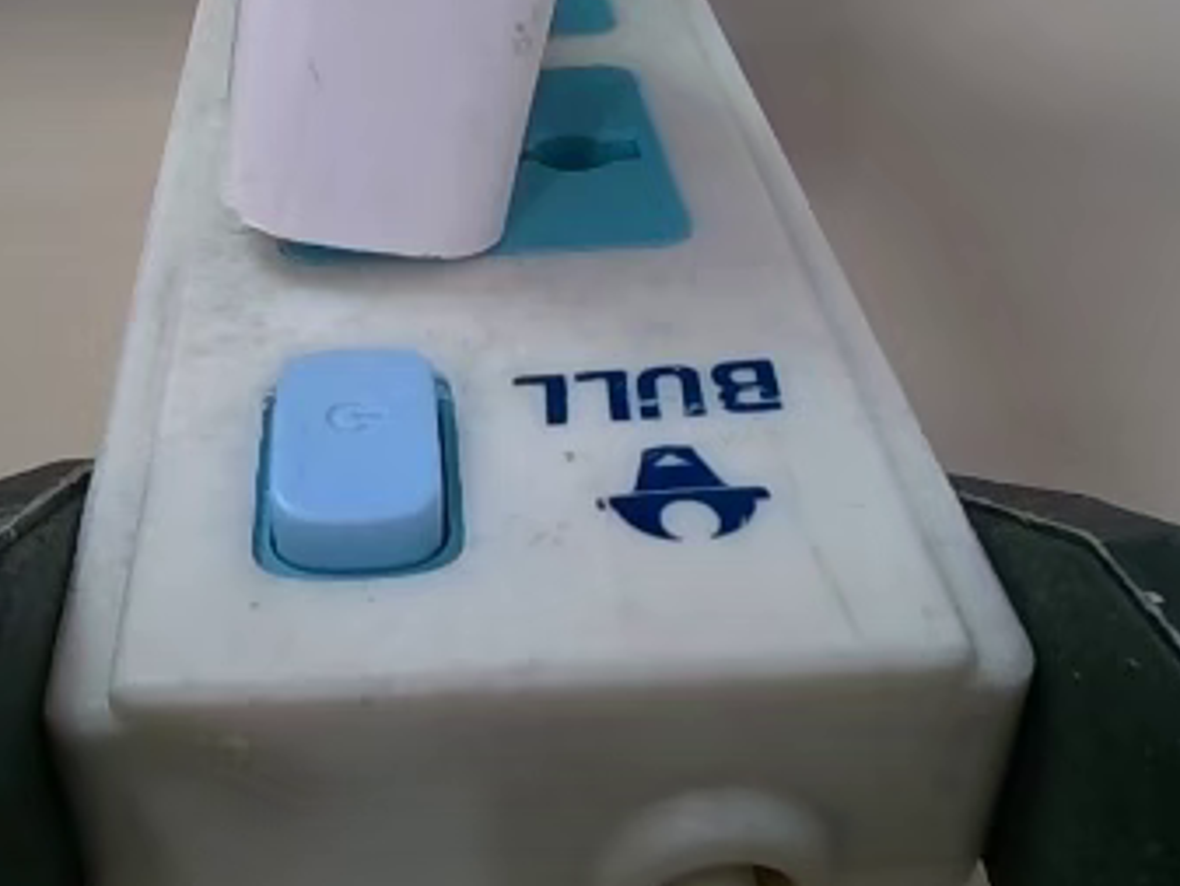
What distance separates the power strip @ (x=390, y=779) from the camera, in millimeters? Looks like 79 mm.
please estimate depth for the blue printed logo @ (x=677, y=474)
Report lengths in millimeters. About 88 mm.
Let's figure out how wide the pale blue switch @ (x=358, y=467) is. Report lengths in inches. Approximately 0.4 in.
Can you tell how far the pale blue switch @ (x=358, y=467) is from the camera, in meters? Somewhere near 0.085 m.
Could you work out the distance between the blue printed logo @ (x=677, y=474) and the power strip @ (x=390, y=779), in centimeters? Close to 2.6 cm.
